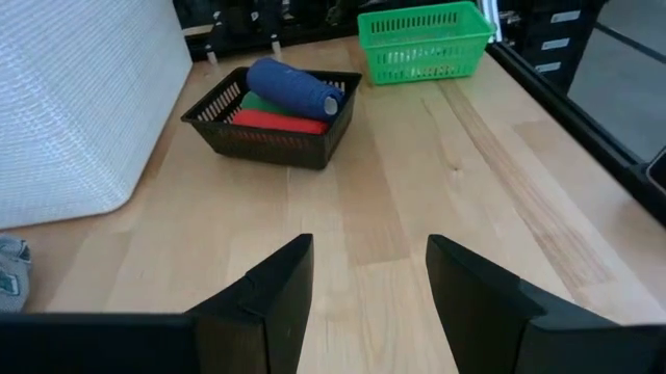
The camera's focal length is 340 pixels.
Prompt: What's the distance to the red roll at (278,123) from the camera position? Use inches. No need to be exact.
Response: around 13 inches

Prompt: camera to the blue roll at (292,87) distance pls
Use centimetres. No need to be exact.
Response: around 32 centimetres

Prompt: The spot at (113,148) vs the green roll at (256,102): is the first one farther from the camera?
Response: no

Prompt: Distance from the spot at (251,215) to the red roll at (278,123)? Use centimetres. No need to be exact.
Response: around 10 centimetres

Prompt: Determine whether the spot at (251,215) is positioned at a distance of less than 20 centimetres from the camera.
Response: no

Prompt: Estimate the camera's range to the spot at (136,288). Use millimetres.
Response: around 257 millimetres

